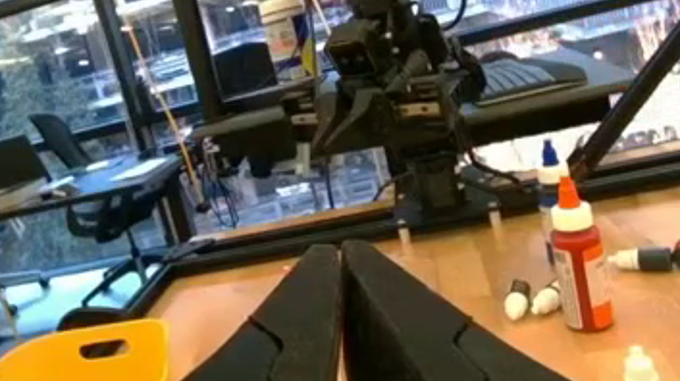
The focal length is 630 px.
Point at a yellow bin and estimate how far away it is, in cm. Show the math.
Location: (51, 366)
Edges: (2, 356), (168, 356)
Size in pixels = 168 - 2 = 166 px
Physical size ≈ 13.0 cm
Distance = focal length * physical size / size in pixels = 630 * 13.0 / 166 = 49.3 cm
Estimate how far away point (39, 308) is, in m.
3.495
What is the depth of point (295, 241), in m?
0.803
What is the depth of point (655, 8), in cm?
307.3
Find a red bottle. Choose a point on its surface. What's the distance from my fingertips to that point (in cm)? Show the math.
Where the fingertips would meet: at (342, 268), depth ≈ 11.0 cm
Red bottle: at (576, 233), depth ≈ 45.1 cm
Forward = object depth - fingertip depth = 45.1 - 11.0 = 34.1 cm
Right of the fingertips ≈ 20.2 cm
Down from the fingertips ≈ 3.5 cm
Total distance = sqrt(forward^2 + right^2 + down^2) = sqrt(34.1^2 + 20.2^2 + 3.5^2) = 39.8 cm
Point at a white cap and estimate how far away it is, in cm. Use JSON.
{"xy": [640, 376], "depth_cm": 39.0}
